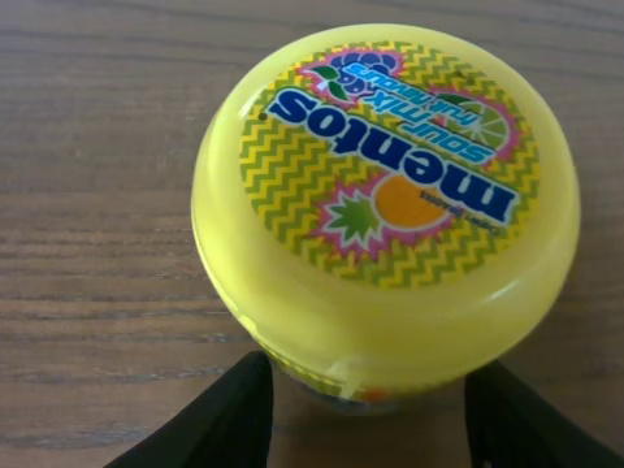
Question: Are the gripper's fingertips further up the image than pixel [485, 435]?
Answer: Yes.

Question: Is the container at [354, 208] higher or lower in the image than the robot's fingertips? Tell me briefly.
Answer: The container at [354, 208] is higher in the image.

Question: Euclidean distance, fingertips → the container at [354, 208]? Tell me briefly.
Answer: The container at [354, 208] sits 1.8 inches from the gripper's fingertips.

